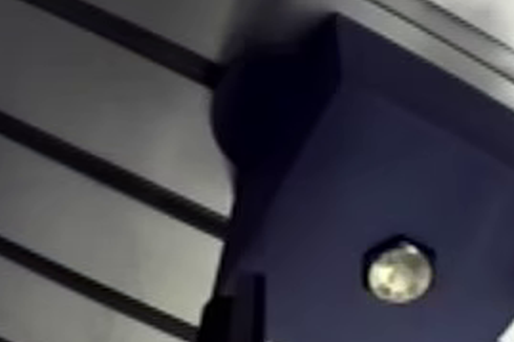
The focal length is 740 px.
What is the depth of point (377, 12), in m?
0.222
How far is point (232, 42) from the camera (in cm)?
23.0
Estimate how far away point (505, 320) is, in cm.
19.0
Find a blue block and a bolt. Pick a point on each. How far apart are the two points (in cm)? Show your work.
Blue block: pixel (333, 174), depth ≈ 17.2 cm
Bolt: pixel (396, 270), depth ≈ 18.2 cm
Offset in the image plane ≈ 2.9 cm
Depth offset = 18.2 - 17.2 = 1.0 cm
Distance = √(offset in the image plane² + depth offset²) = √(2.9² + 1.0²) = 3.1 cm
